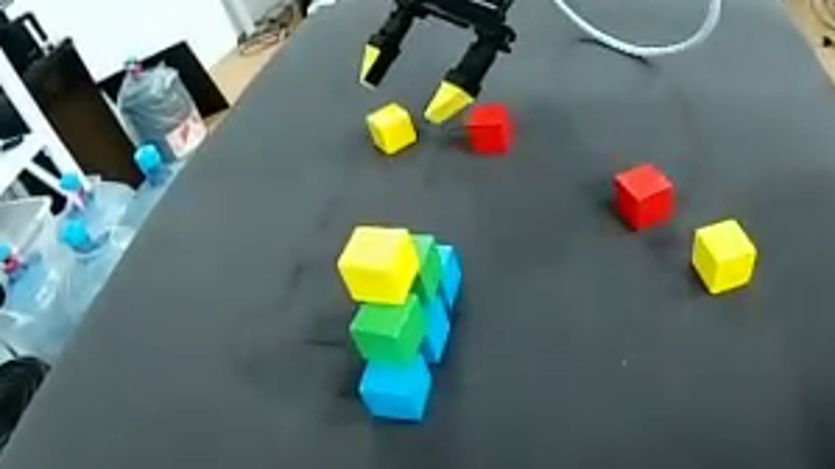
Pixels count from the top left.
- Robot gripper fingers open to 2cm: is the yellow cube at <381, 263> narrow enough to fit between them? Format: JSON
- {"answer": false}
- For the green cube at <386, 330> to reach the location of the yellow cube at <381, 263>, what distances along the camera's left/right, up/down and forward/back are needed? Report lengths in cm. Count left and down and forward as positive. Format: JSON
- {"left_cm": 0.3, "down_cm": -3.5, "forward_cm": -0.9}
